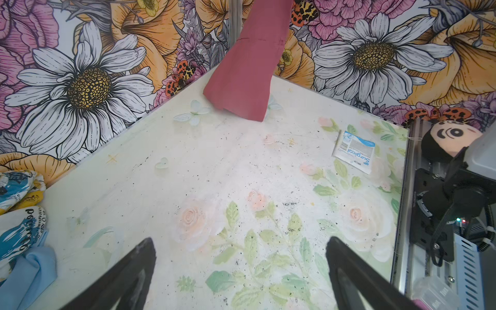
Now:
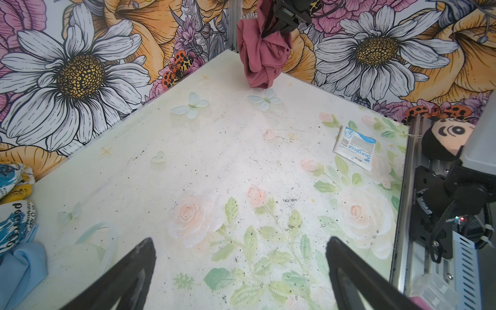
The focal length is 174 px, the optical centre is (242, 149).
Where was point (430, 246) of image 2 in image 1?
[431, 248]
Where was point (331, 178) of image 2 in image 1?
[331, 181]
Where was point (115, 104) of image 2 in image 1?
[121, 113]
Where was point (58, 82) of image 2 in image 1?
[69, 94]
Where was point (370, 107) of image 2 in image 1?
[370, 110]
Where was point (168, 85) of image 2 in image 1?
[171, 94]
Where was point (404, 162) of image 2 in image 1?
[404, 165]
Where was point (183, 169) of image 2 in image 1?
[185, 175]
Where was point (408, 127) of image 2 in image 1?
[407, 130]
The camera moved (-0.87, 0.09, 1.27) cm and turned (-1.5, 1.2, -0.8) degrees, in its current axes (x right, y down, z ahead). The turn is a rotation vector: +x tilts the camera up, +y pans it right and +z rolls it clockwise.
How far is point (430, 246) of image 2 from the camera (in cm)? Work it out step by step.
In image 1: (431, 248)
Lens distortion: small, but non-square pixels can throw off triangulation
Estimated depth ≈ 34.9 cm
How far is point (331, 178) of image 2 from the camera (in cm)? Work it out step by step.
In image 1: (331, 181)
Lens distortion: small
Without the rotation = (331, 181) rotated by (1.5, -1.2, 0.8) degrees = (326, 177)
Parallax in x = 326 − 331 = -5 px, too small to triangulate
Estimated depth ≈ 42.9 cm
